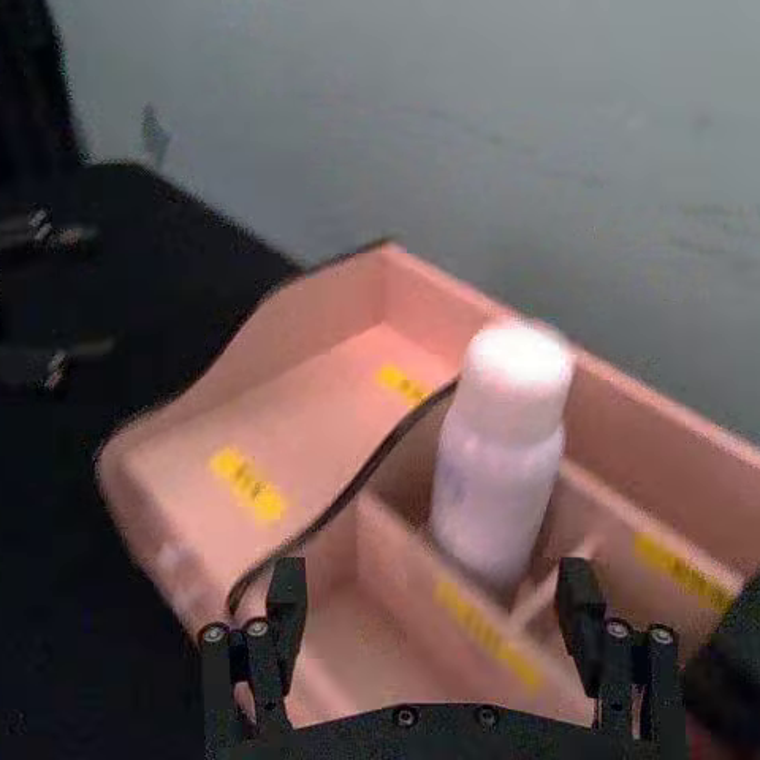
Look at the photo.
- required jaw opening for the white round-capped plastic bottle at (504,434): 41mm
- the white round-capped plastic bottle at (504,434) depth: 200mm
